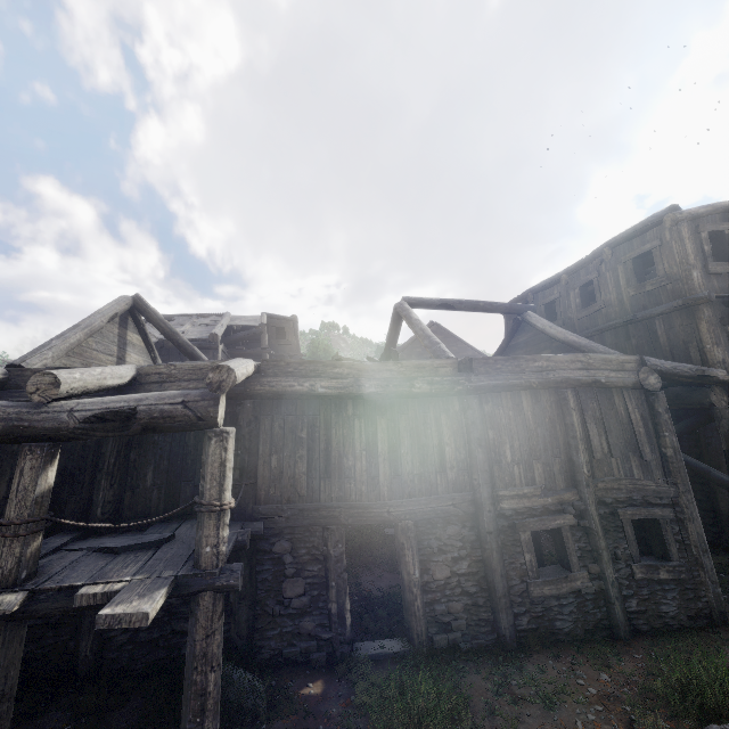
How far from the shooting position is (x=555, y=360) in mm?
8609

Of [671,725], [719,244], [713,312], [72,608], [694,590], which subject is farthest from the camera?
[719,244]

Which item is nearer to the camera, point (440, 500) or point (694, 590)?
point (440, 500)

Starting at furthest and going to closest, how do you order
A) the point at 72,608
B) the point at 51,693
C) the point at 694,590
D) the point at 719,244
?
the point at 719,244 > the point at 694,590 > the point at 51,693 > the point at 72,608

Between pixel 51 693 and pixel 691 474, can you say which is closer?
pixel 51 693

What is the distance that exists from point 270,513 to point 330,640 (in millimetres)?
2525

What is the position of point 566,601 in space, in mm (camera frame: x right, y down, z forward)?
(4123, 4843, 7434)

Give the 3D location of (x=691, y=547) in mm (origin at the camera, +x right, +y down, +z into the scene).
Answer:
(7300, 4075, 8125)

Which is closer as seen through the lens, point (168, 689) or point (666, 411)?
point (168, 689)

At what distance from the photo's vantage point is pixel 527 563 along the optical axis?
7.45m

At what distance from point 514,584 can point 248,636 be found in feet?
17.0

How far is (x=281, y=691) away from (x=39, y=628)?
164 inches

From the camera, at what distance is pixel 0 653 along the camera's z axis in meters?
4.21

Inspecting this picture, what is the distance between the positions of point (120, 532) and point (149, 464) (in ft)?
3.97

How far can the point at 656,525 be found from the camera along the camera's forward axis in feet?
27.0

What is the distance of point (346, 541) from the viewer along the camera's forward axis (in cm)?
1176

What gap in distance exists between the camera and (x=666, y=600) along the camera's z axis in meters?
7.78

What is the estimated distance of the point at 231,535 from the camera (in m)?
5.95

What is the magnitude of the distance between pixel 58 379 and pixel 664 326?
14.7m

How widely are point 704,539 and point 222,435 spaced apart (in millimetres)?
10451

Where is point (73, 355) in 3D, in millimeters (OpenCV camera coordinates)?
(-7342, -216, 9195)

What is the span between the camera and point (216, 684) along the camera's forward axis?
177 inches

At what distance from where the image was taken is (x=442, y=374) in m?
8.14
